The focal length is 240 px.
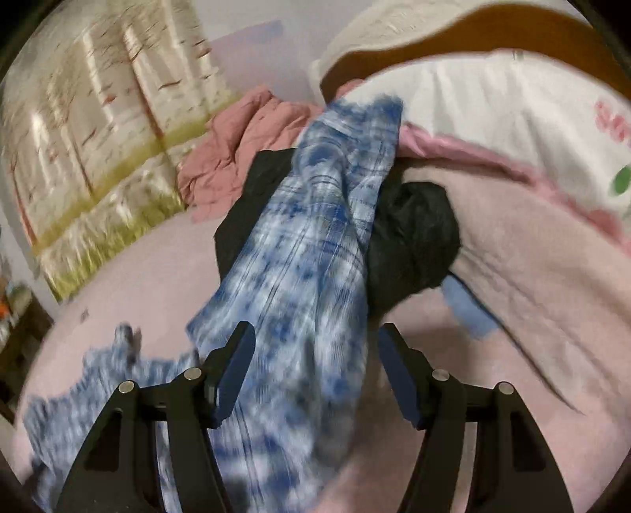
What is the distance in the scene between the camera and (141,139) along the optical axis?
2.702 ft

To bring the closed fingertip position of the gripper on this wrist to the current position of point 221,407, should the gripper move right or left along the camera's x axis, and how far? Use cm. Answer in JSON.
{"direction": "left", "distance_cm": 3.2}

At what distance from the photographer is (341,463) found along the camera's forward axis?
0.450ft

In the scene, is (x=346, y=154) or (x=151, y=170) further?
(x=151, y=170)

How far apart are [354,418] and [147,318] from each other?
46.1 centimetres

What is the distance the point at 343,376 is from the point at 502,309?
0.502 feet

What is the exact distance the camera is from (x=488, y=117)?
0.131 metres

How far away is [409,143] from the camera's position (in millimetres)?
203

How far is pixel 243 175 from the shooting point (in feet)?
2.341

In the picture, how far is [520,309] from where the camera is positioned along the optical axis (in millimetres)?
146

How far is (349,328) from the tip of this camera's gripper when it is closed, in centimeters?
5.5

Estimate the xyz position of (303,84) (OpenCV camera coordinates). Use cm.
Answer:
(-5.6, -95.6, 104.6)

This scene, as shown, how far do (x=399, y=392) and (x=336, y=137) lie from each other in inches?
8.98

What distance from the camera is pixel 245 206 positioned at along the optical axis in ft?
1.103

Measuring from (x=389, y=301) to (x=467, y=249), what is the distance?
0.311 ft

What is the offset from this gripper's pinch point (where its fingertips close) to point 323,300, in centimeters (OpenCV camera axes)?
(0.6, -0.8, 5.4)

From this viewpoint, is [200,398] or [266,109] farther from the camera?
[266,109]

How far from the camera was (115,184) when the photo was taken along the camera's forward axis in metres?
0.885

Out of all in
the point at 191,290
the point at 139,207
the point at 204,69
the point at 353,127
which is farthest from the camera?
the point at 139,207

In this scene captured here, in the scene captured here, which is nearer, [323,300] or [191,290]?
[323,300]

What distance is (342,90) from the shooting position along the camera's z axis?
2.105ft

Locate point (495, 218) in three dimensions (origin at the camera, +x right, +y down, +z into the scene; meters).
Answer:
(0.145, -0.035, 0.152)

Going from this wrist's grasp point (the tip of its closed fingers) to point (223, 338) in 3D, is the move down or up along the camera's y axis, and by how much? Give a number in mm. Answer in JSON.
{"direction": "down", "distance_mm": 34}

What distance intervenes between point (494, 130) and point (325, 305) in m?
0.199

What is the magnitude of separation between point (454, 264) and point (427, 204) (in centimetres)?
7.0

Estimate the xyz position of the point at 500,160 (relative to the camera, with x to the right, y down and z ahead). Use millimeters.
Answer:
(144, -80, 134)

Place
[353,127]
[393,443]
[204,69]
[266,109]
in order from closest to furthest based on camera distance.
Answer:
[393,443]
[353,127]
[266,109]
[204,69]
